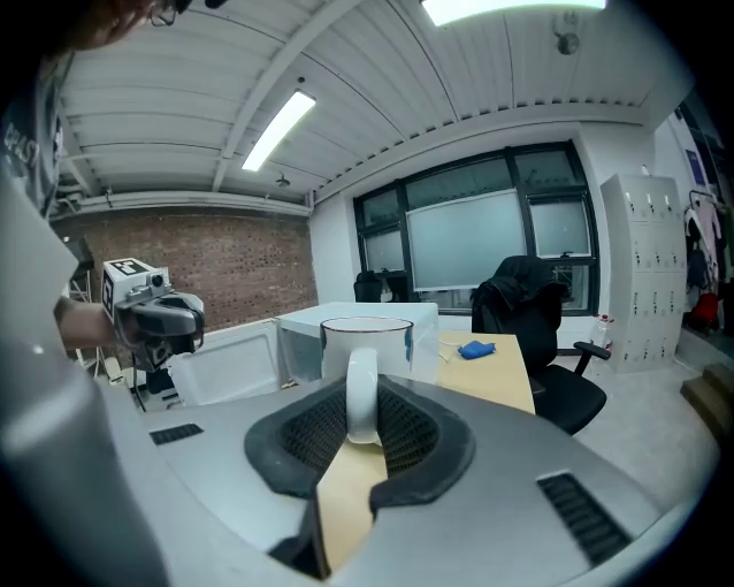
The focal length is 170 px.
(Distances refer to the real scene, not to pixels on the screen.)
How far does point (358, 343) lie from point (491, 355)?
73.1 centimetres

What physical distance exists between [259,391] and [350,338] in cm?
57.3

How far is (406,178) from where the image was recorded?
2.553 m

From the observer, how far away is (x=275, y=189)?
9.057 feet

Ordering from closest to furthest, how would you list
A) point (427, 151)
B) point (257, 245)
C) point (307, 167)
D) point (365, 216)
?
point (427, 151) → point (307, 167) → point (257, 245) → point (365, 216)

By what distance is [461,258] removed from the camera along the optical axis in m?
2.321

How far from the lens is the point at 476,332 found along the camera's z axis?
0.899 m

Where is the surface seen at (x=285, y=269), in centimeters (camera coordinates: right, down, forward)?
(-161.5, -47.1, 326.5)

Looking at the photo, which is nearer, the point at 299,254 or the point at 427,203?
the point at 427,203

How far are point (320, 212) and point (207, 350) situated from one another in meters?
3.571

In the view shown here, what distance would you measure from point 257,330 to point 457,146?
2813 millimetres

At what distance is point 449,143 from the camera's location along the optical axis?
172.7cm

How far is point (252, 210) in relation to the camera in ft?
8.755

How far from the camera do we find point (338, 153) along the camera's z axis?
2.152 m

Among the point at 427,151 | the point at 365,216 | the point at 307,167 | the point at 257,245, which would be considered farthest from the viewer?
the point at 365,216

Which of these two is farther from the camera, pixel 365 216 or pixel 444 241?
pixel 365 216

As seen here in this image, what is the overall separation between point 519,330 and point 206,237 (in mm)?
3813

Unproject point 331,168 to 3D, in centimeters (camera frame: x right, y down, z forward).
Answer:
(-57.8, -207.9, 250.5)

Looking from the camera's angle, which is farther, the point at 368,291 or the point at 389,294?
the point at 389,294

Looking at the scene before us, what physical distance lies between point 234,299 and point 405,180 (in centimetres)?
349.1

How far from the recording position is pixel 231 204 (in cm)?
220.9

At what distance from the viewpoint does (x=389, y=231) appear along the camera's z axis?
295.4 centimetres

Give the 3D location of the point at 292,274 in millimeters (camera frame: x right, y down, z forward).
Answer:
(-1518, -390, 3391)
